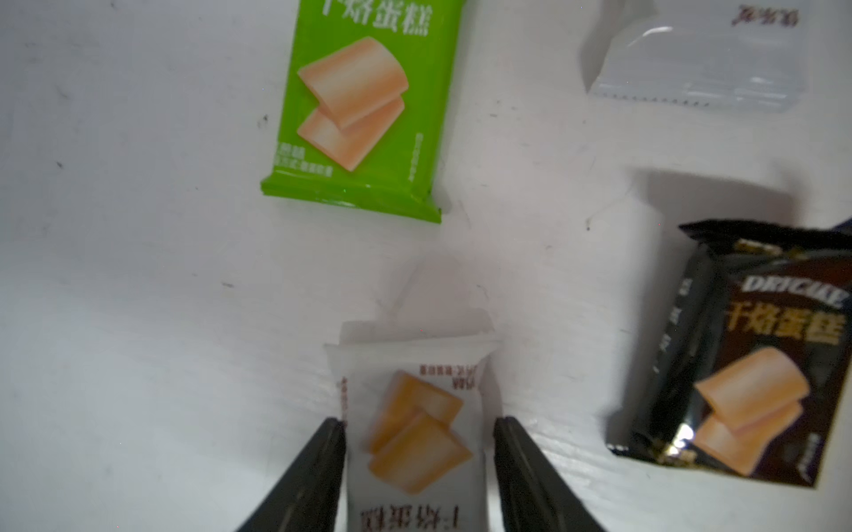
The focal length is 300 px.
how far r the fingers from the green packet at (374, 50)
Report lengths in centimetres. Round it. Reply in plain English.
The gap from the gripper tips to the green packet at (374, 50) is around 11 cm.

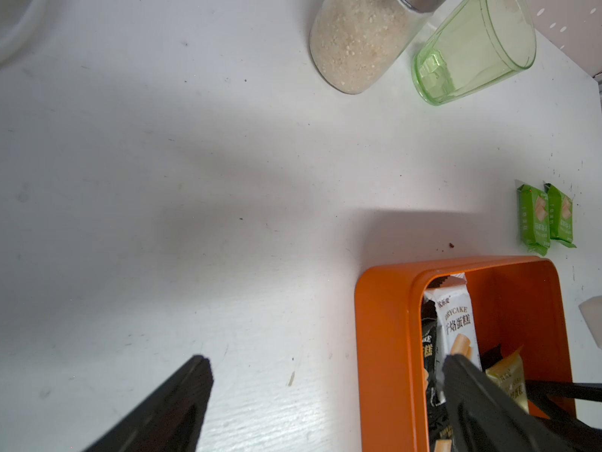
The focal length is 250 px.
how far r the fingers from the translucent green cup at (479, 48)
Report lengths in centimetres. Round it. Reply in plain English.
The gap from the gripper tips to the translucent green cup at (479, 48) is around 23 cm.

